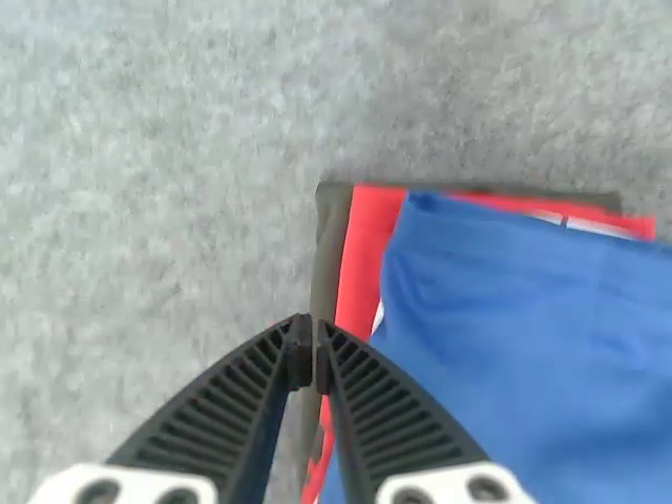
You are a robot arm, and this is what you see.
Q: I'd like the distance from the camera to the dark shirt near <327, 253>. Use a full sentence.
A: In camera coordinates, the dark shirt near <327, 253> has a depth of 24.3 cm.
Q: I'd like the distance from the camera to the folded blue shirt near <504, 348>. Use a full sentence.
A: In camera coordinates, the folded blue shirt near <504, 348> has a depth of 19.1 cm.
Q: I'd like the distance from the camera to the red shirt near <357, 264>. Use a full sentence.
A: In camera coordinates, the red shirt near <357, 264> has a depth of 21.6 cm.
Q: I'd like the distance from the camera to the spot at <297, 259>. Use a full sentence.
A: In camera coordinates, the spot at <297, 259> has a depth of 24.5 cm.
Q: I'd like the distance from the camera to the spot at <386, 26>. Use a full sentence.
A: In camera coordinates, the spot at <386, 26> has a depth of 24.6 cm.
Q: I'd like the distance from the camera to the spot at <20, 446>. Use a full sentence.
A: In camera coordinates, the spot at <20, 446> has a depth of 24.0 cm.
